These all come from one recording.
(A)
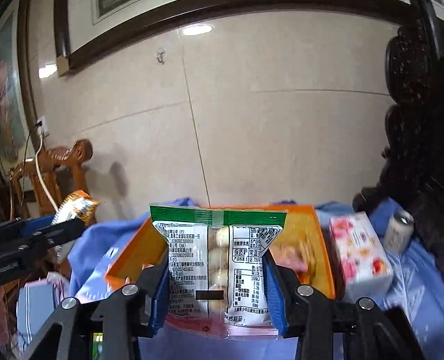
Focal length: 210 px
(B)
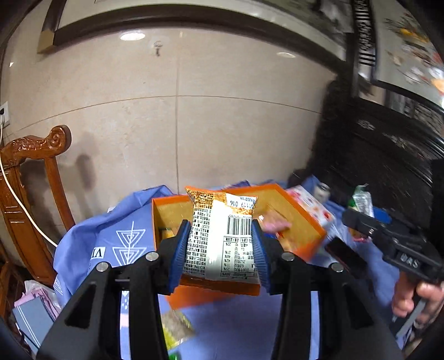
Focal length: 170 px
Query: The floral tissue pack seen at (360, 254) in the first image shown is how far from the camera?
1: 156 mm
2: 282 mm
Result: 2: 282 mm
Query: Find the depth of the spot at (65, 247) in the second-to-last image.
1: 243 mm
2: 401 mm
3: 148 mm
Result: 3: 148 mm
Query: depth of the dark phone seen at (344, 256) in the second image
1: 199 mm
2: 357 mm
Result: 2: 357 mm
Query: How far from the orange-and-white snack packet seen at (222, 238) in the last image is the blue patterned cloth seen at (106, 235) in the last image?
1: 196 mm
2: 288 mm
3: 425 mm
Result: 3: 425 mm
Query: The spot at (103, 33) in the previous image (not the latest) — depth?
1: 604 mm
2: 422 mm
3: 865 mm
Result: 2: 422 mm
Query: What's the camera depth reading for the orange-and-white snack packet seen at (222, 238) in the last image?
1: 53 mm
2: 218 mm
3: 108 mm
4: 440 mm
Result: 3: 108 mm
